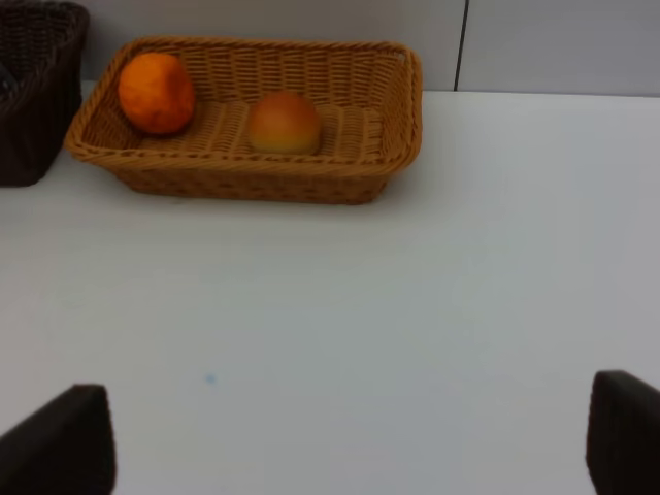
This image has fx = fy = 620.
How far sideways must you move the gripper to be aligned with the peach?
left by 0.041 metres
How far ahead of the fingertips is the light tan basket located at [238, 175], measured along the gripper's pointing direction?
0.393 metres
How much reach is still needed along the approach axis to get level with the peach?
0.446 metres
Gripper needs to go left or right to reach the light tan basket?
left
